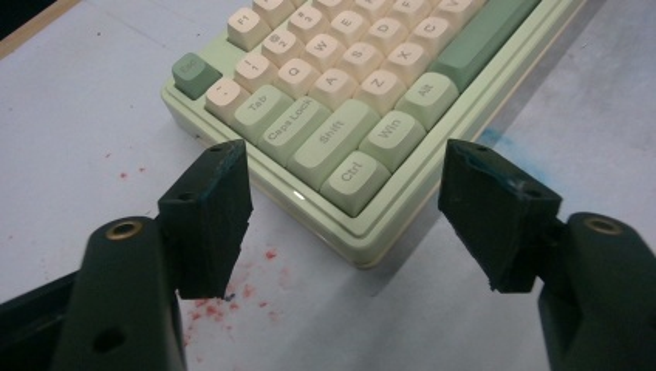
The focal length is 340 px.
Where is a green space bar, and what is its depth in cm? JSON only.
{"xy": [468, 54], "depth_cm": 14.0}
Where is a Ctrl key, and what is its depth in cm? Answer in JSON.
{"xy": [356, 181], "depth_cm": 12.3}
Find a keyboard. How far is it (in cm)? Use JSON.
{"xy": [345, 81], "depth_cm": 14.6}
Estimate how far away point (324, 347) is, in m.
0.12
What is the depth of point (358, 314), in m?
0.13
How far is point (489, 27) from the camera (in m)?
0.14
